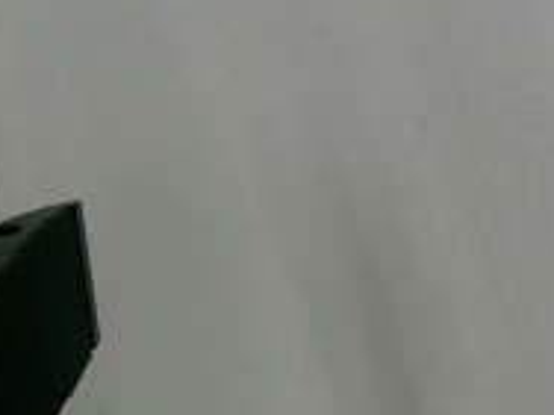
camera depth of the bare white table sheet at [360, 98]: 9.0 in
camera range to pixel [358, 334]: 8.5 in
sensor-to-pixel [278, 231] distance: 8.9 in
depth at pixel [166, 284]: 9.0 in
